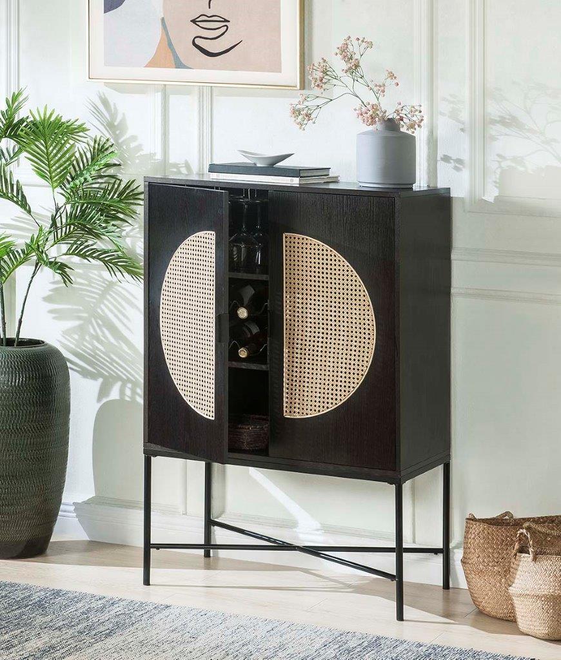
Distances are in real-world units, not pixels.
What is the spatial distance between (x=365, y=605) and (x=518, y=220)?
1.25 metres

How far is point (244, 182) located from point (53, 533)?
2.03m

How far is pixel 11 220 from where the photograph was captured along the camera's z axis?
7286 mm

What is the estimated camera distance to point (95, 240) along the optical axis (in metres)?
7.00

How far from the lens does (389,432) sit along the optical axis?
5.65 m

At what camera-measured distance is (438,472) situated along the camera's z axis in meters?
6.32

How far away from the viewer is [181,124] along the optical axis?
6.72 metres

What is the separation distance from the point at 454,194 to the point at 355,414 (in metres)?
0.80

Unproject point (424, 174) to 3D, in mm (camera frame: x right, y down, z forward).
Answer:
(442, -475, 6118)

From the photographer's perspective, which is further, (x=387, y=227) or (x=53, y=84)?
(x=53, y=84)

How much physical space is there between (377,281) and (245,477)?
4.71 ft

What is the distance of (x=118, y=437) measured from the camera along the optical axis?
715 cm

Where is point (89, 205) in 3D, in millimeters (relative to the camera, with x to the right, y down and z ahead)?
(-641, -418, 6718)

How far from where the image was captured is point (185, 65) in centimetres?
660

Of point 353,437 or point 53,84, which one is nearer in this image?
point 353,437

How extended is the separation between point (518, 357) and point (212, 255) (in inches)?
39.1

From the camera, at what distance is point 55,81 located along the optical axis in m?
7.03

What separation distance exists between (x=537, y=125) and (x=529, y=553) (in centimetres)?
125

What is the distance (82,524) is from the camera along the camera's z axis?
728cm

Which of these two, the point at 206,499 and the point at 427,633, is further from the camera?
the point at 206,499

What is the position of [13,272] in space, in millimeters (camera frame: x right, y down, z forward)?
(-974, -208, 7279)
